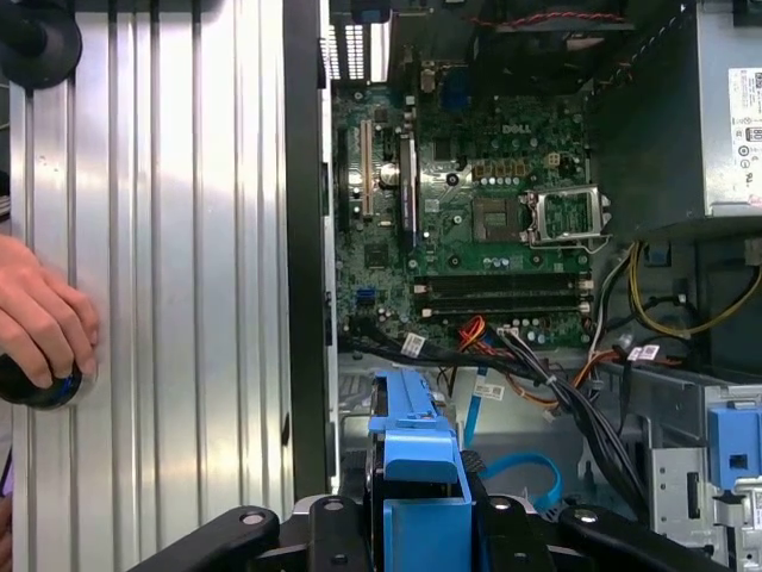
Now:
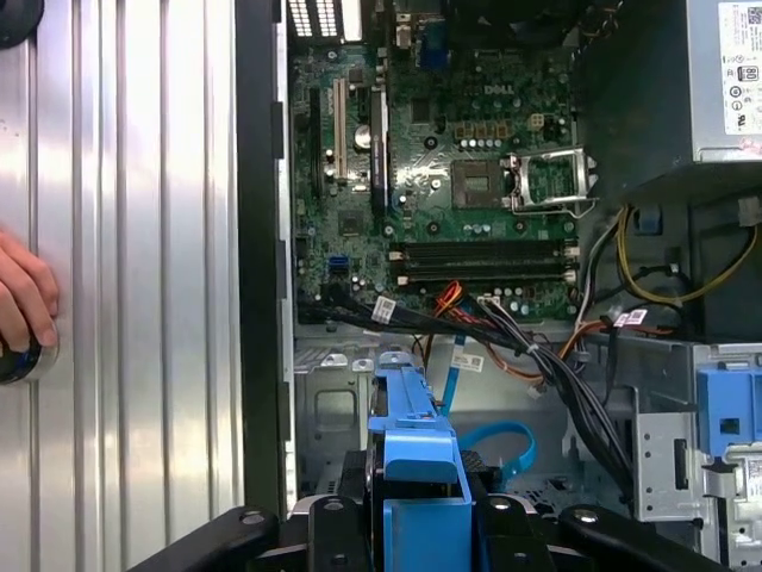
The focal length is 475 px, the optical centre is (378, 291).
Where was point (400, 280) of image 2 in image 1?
[424, 312]
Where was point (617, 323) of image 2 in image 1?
[630, 356]
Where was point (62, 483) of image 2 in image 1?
[100, 502]
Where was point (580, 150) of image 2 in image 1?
[594, 190]
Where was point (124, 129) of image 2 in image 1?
[158, 165]
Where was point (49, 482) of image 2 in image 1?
[88, 501]
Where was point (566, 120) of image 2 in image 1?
[580, 159]
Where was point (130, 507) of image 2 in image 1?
[165, 525]
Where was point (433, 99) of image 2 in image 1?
[454, 138]
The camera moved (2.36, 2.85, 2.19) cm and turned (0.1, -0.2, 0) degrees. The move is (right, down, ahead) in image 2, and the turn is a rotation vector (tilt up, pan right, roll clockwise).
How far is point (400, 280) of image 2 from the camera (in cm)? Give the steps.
In image 1: (424, 312)
Lens distortion: small
Corrected for the turn = (424, 312) rotated by (-0.1, 0.2, 0) degrees = (426, 313)
Shift in y = 313 - 280 = 33 px
Pixels from centre = 313 - 291 = 22 px
Depth = (focal length * move down - pixels from centre * move ahead) / shift = (475 * 2.85 - 22 * 2.19) / 33 = (1353.75 - 48.18) / 33 = 1305.57 / 33 = 39.6 cm
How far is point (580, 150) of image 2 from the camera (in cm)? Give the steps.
In image 1: (594, 190)
Lens distortion: small
Corrected for the turn = (594, 190) rotated by (-0.1, 0.2, 0) degrees = (596, 191)
Shift in y = 191 - 150 = 41 px
Pixels from centre = 191 - 291 = -100 px
Depth = (focal length * move down - pixels from centre * move ahead) / shift = (475 * 2.85 - (-100) * 2.19) / 41 = (1353.75 - (-219)) / 41 = 1572.75 / 41 = 38.4 cm
